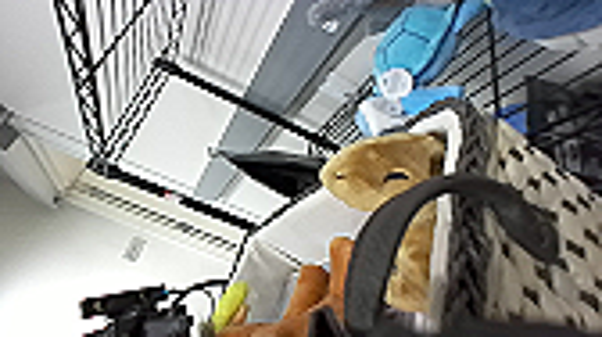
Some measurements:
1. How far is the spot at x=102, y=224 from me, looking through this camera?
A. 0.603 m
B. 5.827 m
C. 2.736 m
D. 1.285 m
C
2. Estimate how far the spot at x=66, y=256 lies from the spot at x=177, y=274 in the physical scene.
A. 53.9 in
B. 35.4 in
B
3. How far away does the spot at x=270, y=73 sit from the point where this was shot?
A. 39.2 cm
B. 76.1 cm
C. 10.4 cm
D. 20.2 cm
B
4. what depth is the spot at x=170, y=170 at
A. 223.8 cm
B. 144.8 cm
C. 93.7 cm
B
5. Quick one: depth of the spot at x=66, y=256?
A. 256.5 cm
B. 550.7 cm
A
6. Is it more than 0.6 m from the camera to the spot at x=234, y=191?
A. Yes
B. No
A
